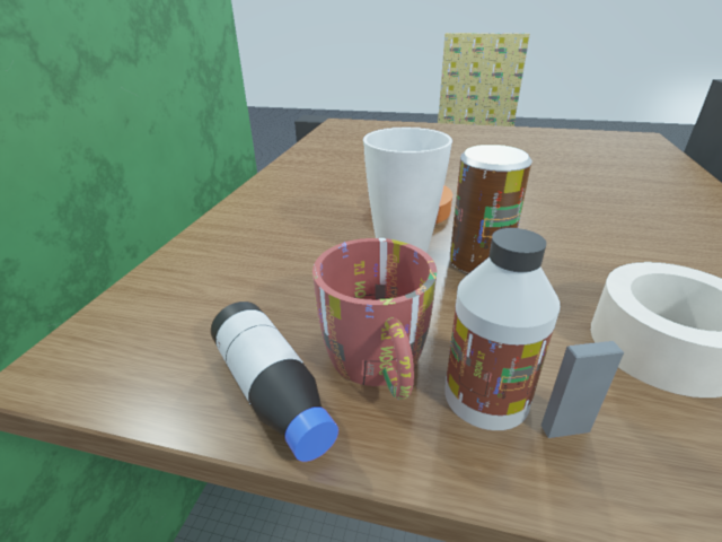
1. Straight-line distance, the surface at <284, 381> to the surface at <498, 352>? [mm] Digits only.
134
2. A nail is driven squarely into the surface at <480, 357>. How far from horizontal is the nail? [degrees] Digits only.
0
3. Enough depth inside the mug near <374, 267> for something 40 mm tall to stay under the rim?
yes
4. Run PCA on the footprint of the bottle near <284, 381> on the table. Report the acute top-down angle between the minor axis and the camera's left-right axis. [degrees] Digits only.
34
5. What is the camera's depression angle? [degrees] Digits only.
33
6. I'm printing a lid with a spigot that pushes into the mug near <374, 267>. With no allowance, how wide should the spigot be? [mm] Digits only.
80
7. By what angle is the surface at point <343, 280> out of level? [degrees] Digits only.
87
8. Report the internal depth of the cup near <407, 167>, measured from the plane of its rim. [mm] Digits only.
127
